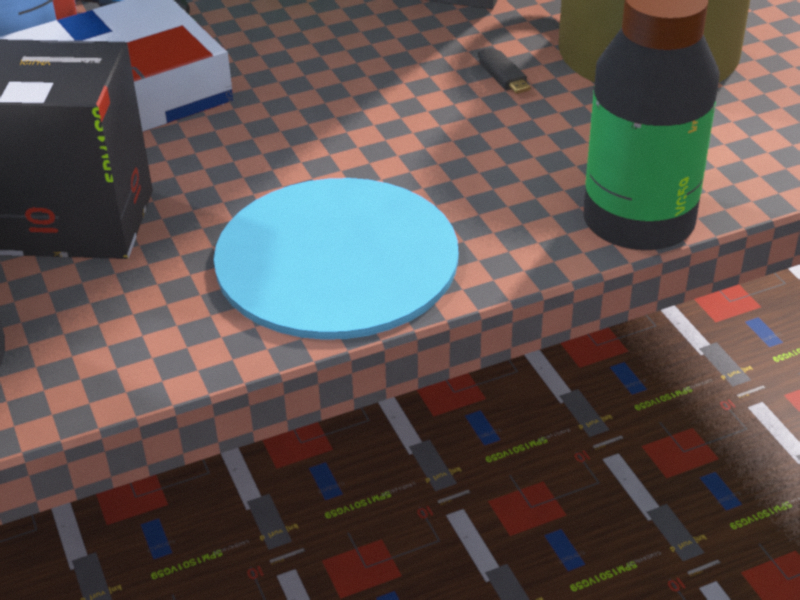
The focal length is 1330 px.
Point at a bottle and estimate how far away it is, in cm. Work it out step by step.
Position in the image: (651, 126)
Edge pixels: (591, 117), (711, 129)
Apparent size = sqrt((711 - 591)**2 + (129 - 117)**2) = 121 px
True size ~ 4.6 cm
Distance = focal length * true size / apparent size = 1330 * 4.6 / 121 = 50.6 cm
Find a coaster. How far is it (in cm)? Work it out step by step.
Position in the image: (336, 258)
Edge pixels: (215, 263), (457, 253)
Apparent size = sqrt((457 - 215)**2 + (263 - 253)**2) = 242 px
True size ~ 9.6 cm
Distance = focal length * true size / apparent size = 1330 * 9.6 / 242 = 52.8 cm
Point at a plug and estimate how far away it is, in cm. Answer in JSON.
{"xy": [503, 70], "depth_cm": 62.7}
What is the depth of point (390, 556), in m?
1.19
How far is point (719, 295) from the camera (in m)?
1.45
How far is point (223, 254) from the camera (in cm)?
53.0
